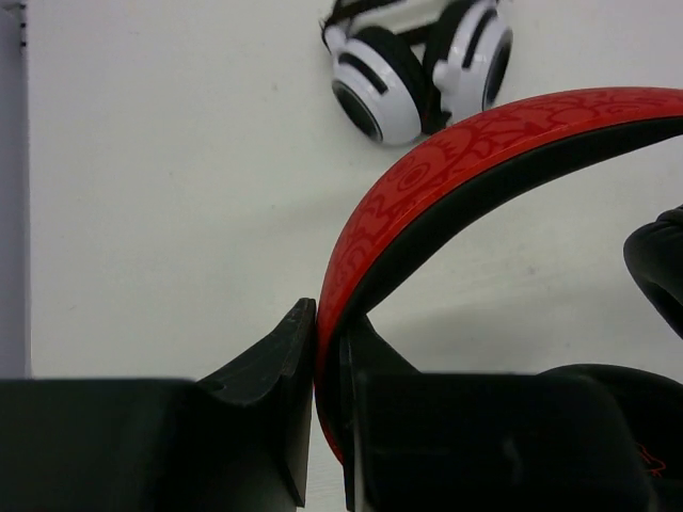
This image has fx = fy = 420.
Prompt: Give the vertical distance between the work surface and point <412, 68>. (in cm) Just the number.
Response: 8.9

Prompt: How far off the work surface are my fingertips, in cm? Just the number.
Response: 22.7

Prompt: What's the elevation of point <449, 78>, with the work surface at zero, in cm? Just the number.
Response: 8.6

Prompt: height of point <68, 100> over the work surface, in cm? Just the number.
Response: 0.0

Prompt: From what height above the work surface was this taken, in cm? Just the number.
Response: 37.3

